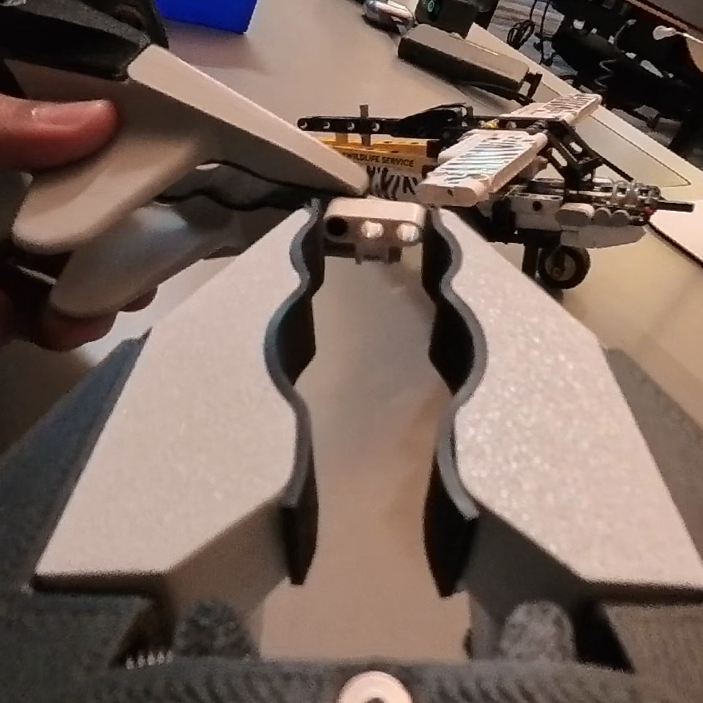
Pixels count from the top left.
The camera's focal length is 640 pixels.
1. how far apart pixel 500,563 and pixel 594,470
I need it in inches.
0.6 inches.
2. how far apart pixel 695,236 and pixel 546,422
Options: 20.3 inches | 38.3 inches
20.3 inches
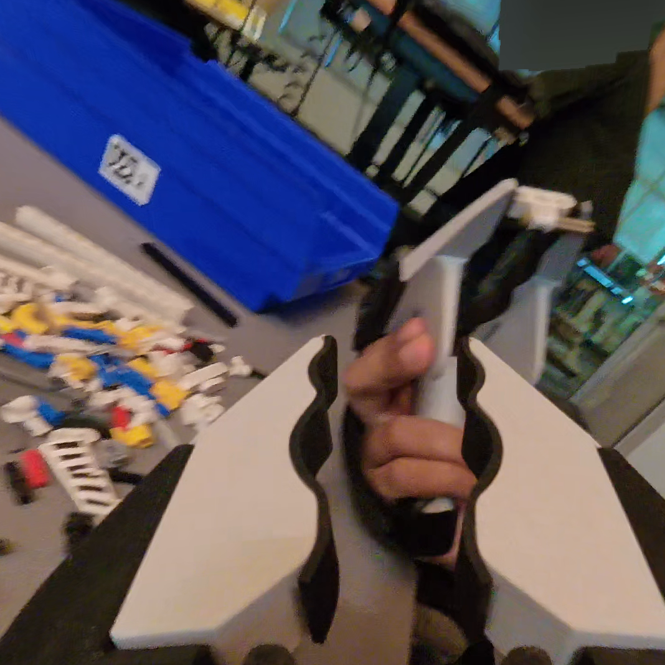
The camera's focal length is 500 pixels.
3. how far apart pixel 454,437 and pixel 268,276
Options: 5.2 inches | 8.1 inches
8.1 inches
4. how far apart pixel 368,350 and pixel 452,20
Options: 34.6 inches | 58.3 inches
58.3 inches
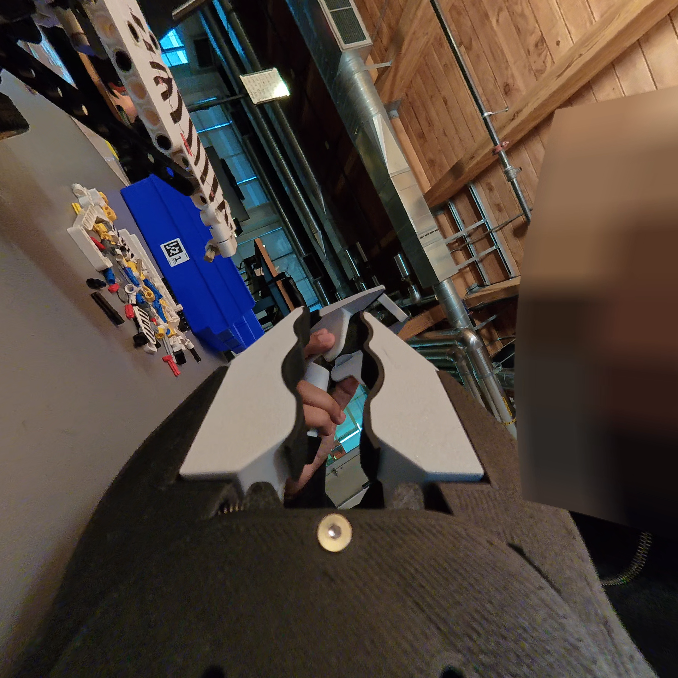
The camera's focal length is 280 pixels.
5. how far apart pixel 236,29 and pixel 67,94
Options: 245.4 inches | 451.5 inches | 133.4 inches | 830.8 inches
245.4 inches
6. how far apart pixel 496,33 and pixel 55,209
Options: 132.8 inches | 222.6 inches | 373.1 inches
132.8 inches
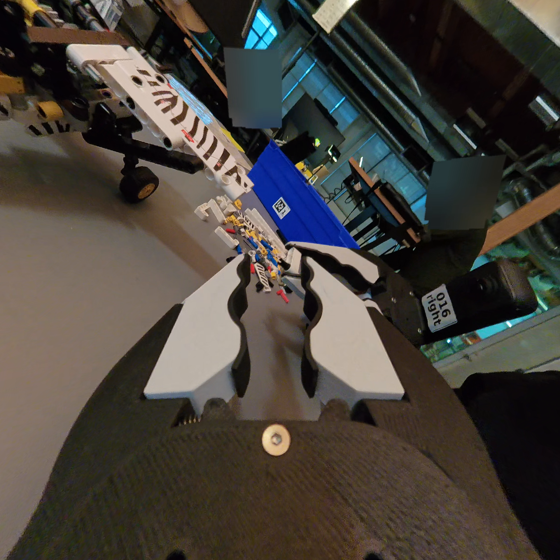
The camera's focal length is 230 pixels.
7. how far apart pixel 26,407 and pixel 446,313
Options: 5.3 inches | 1.2 inches | 2.5 inches | 10.9 inches
10.9 inches
8. how far apart pixel 518,428 and pixel 362,52
Options: 254.7 inches | 143.1 inches | 80.4 inches
254.7 inches
